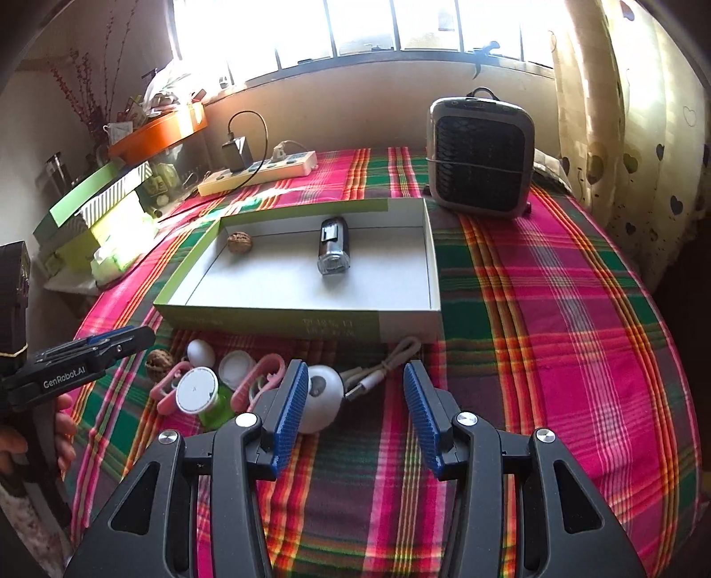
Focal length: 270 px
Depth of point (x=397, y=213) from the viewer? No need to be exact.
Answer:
Depth: 0.27 metres.
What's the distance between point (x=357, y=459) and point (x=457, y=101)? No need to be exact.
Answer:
Estimated: 0.31 metres.
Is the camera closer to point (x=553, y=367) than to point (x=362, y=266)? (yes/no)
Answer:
Yes
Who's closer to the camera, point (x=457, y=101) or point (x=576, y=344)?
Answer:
Point (x=576, y=344) is nearer.
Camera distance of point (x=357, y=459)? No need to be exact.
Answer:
That's 0.14 metres.
